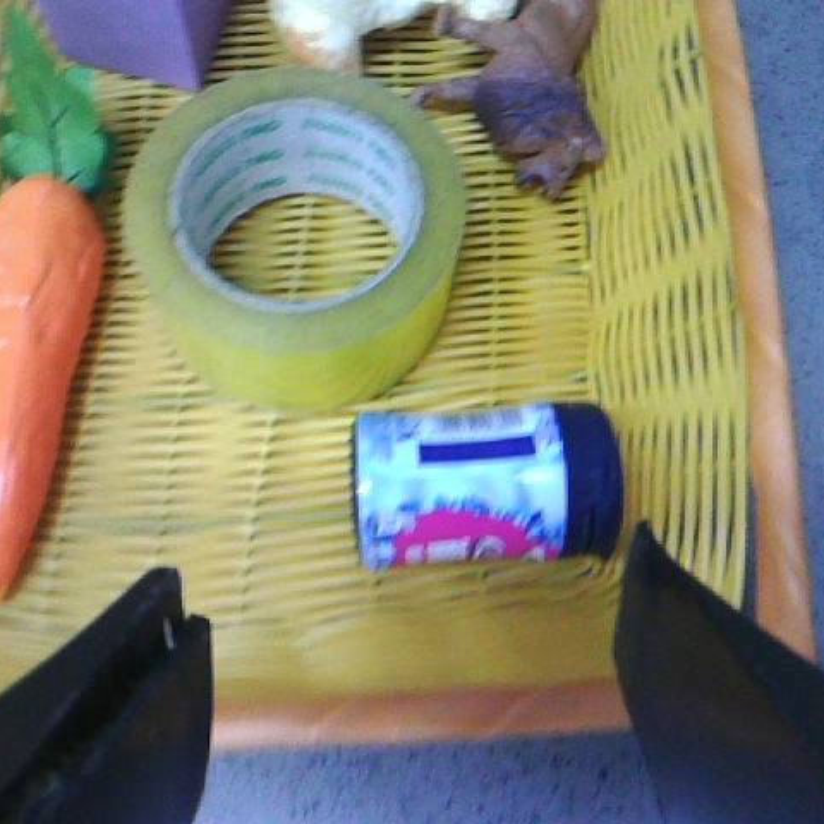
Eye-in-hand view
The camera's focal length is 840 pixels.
With image x growing to the right, if the target is the tape and the gripper is at the toy carrot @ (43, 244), is the error (target x minus gripper x) positive or negative?
positive

Loading items starting from the right side of the image, is the tape loaded before or after the toy carrot?
before

Of the two upright gridlines in a rule-of-thirds overlay, which one, right or left, is closer to the purple block @ (162, 42)?
left

If the photo were flipped upside down, which of the purple block @ (162, 42) or the toy carrot would end up nearer the bottom edge?
the purple block

A scan reads the image's pixels row by row starting from the bottom. Which does it reach first, the purple block @ (162, 42) or the toy carrot?
the toy carrot

